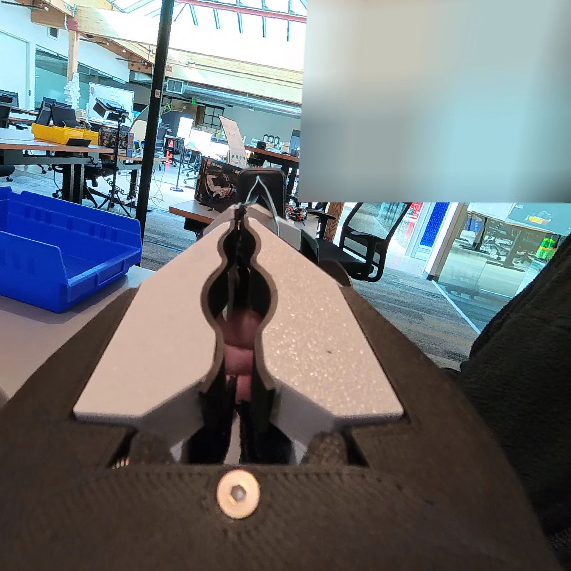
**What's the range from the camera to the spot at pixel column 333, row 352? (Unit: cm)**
8

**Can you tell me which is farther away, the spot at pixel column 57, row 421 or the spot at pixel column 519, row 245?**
spot at pixel column 519, row 245

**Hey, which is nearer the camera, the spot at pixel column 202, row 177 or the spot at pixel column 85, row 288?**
spot at pixel column 85, row 288

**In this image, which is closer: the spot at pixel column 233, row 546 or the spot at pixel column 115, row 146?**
spot at pixel column 233, row 546

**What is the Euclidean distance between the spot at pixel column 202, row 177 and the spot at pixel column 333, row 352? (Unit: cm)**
202

